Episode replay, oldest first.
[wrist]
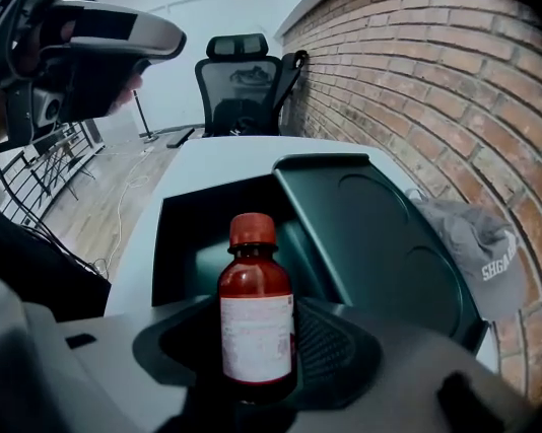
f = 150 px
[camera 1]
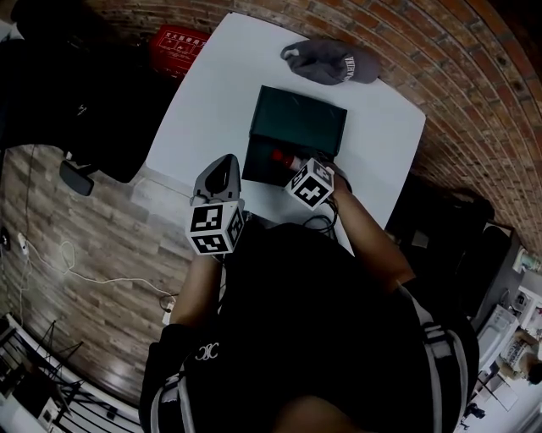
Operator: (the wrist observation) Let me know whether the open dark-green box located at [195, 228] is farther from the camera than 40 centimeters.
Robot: no
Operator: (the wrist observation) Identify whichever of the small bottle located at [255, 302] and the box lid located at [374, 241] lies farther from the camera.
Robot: the box lid
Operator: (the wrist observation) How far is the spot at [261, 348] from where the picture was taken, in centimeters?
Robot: around 6.7 centimeters
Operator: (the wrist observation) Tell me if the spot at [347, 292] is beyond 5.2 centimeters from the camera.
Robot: yes
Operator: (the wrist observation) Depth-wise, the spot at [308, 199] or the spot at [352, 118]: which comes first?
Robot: the spot at [308, 199]
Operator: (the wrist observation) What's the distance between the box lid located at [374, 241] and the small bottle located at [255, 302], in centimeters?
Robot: around 10.5 centimeters
